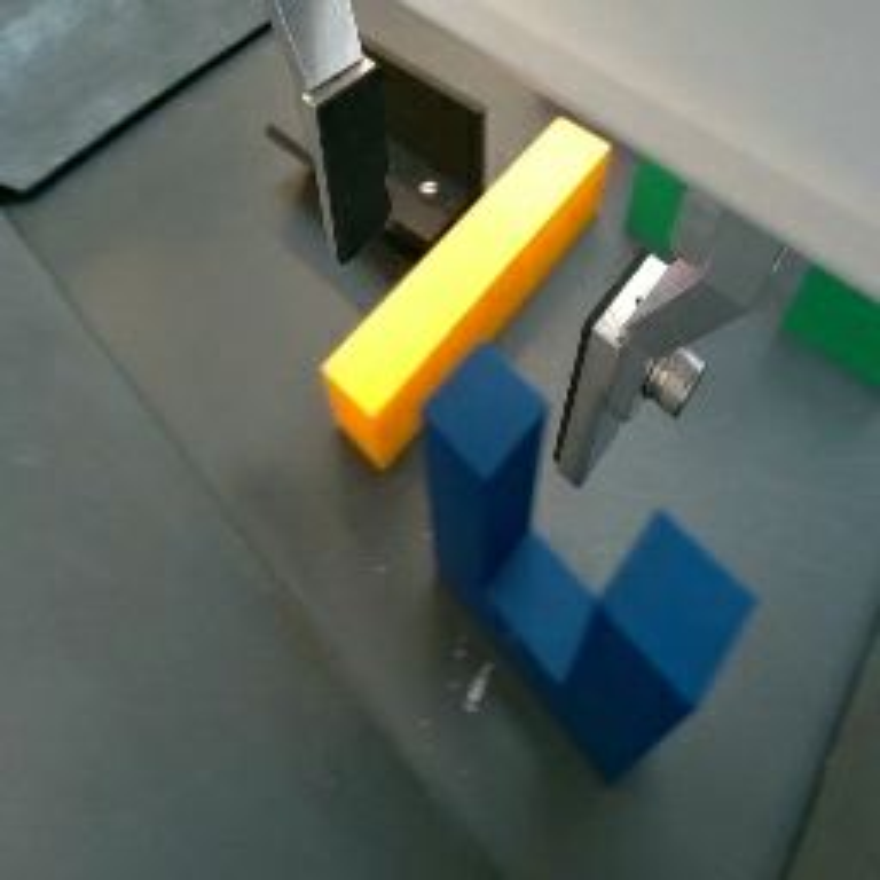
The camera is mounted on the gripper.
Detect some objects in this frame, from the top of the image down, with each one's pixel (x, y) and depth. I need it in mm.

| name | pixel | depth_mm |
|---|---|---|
| green block | [654, 204] | 323 |
| yellow rectangular block | [489, 262] | 288 |
| green block | [833, 317] | 278 |
| blue U-shaped block | [620, 668] | 151 |

